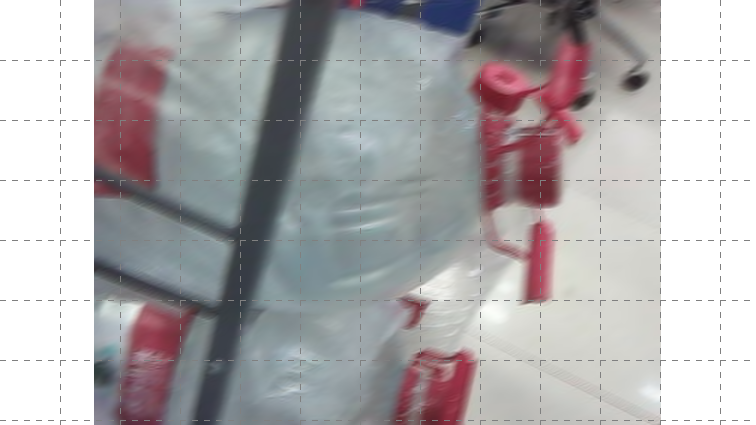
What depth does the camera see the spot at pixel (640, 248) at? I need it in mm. 1257
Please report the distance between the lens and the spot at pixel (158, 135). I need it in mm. 415
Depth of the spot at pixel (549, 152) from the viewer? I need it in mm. 429
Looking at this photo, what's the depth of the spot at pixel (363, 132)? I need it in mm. 395
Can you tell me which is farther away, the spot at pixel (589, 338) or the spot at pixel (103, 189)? spot at pixel (589, 338)
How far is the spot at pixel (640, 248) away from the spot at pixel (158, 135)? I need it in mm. 1080
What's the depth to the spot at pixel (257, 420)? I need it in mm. 570
